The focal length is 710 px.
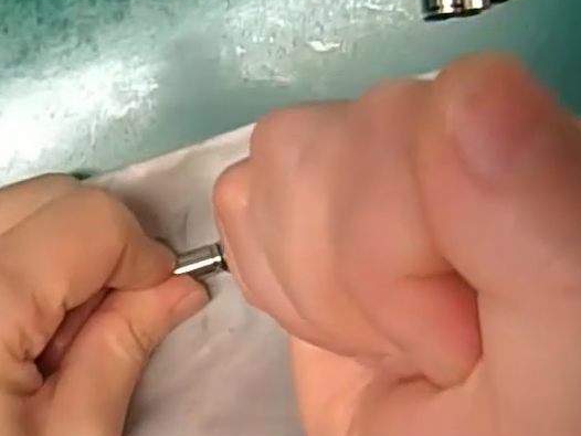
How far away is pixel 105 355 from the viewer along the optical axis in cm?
15.9

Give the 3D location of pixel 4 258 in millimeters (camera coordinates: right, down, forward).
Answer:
(-50, 7, 123)

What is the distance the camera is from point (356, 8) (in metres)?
0.186

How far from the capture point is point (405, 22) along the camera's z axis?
0.617 feet

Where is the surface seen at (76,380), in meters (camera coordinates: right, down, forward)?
(-0.045, 0.034, 0.152)

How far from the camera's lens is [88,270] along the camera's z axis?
0.137m

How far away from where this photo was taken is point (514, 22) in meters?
0.189

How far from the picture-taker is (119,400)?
0.516 ft

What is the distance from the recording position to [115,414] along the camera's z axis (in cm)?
15.5

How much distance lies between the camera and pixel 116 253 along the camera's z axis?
0.470ft

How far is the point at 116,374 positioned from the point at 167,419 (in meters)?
0.036

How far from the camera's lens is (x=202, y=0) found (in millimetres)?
181

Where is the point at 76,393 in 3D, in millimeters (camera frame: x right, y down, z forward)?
(-44, 36, 149)
